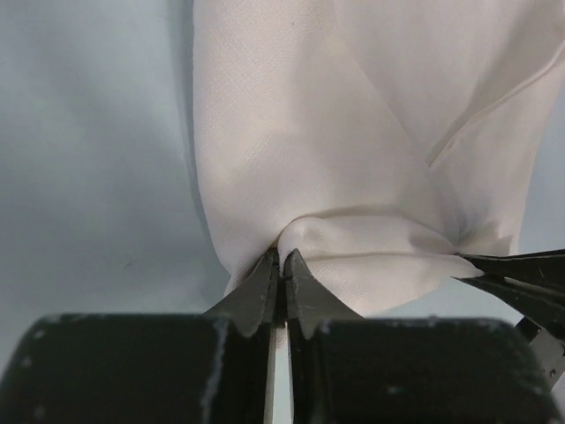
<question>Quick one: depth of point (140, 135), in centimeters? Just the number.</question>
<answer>11.8</answer>
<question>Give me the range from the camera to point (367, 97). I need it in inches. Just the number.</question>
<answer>6.5</answer>
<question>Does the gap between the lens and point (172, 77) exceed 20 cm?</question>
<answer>Nope.</answer>
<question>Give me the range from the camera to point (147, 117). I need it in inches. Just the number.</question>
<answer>4.7</answer>
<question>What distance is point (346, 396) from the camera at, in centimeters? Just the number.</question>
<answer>3.0</answer>
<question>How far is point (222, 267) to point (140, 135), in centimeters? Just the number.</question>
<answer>6.2</answer>
